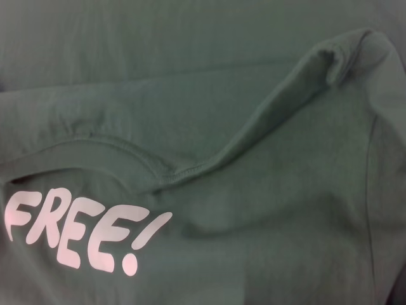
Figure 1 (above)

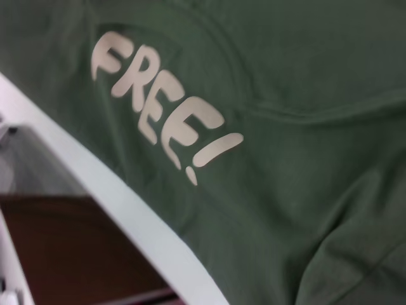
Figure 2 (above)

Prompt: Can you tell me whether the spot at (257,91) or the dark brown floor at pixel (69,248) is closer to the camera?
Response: The spot at (257,91) is closer to the camera.

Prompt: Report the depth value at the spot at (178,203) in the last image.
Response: It's 279 mm away.

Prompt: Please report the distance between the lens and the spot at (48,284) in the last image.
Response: Depth: 699 mm.

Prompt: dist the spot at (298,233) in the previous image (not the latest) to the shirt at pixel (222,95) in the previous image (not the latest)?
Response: Best guess: 107 mm.

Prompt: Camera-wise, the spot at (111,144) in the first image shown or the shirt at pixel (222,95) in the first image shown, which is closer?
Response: The nearer one is the shirt at pixel (222,95) in the first image shown.

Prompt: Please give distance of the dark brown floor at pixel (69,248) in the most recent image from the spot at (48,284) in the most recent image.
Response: It's about 72 mm.

